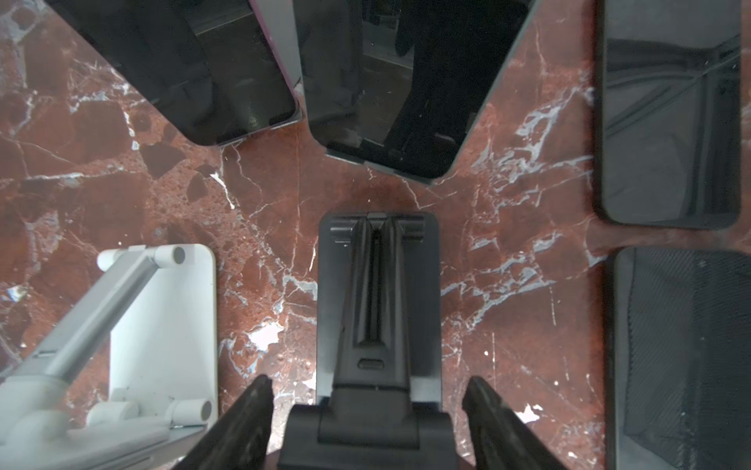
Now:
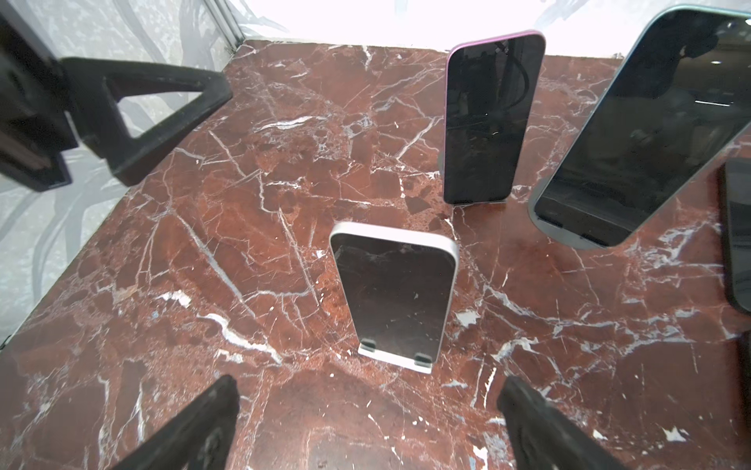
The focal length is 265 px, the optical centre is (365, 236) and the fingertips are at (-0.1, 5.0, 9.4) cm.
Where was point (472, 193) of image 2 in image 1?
[233, 119]
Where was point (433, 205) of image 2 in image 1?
[189, 151]
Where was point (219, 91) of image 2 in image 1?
out of view
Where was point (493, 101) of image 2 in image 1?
out of view
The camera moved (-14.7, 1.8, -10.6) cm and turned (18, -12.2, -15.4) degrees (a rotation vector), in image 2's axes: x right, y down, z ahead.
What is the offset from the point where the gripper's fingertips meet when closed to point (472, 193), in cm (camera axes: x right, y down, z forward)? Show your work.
Match in image 1: (233, 119)
Lens distortion: small
Without the rotation = (233, 119) rotated by (-18, 12.2, 15.4) degrees = (325, 194)
Parallax in x = 325 - 472 = -147 px
Pixels from centre = 325 - 365 = -40 px
Depth = (focal length * move right - pixels from centre * move ahead) / parallax = (265 * (-14.7) - (-40) * (-10.6)) / (-147) = (-3895.5 - 424) / (-147) = -4319.5 / (-147) = 29.4 cm
Right of the camera ~ 11.9 cm
Down from the camera ~ -4.5 cm
From the fingertips = (right, down, depth) - fingertips = (11.9, -4.5, 29.4) - (-0.1, 5.0, 9.4) = (12.0, -9.5, 20.0) cm
Between the fingers? no
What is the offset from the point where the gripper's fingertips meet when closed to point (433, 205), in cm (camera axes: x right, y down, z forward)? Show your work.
Match in image 1: (189, 151)
Lens distortion: small
Without the rotation = (189, 151) rotated by (-18, 12.2, 15.4) degrees = (282, 211)
Parallax in x = 282 - 433 = -151 px
Pixels from centre = 282 - 365 = -83 px
Depth = (focal length * move right - pixels from centre * move ahead) / parallax = (265 * (-14.7) - (-83) * (-10.6)) / (-151) = (-3895.5 - 879.8) / (-151) = -4775.3 / (-151) = 31.6 cm
Right of the camera = (x - centre x) * depth / focal length = (433 - 365) * 31.6 / 265 = 8.1 cm
Down from the camera = (y - centre y) * depth / focal length = (205 - 236) * 31.6 / 265 = -3.7 cm
From the fingertips = (right, down, depth) - fingertips = (8.1, -3.7, 31.6) - (-0.1, 5.0, 9.4) = (8.2, -8.7, 22.2) cm
Between the fingers? no
